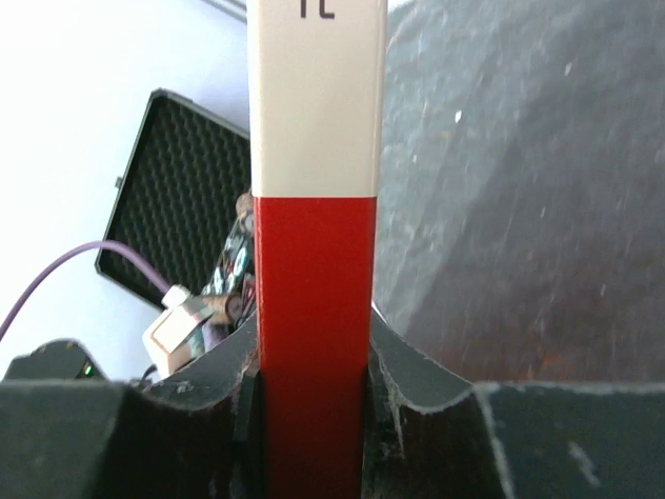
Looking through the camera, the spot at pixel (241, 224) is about 59.2 centimeters away.
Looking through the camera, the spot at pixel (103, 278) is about 79.5 centimeters away.
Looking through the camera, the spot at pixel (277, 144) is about 8.0 centimeters away.
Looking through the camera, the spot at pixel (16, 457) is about 3.1 centimeters away.
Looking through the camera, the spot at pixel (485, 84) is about 35.9 centimeters away.
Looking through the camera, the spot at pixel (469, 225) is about 32.7 centimeters away.
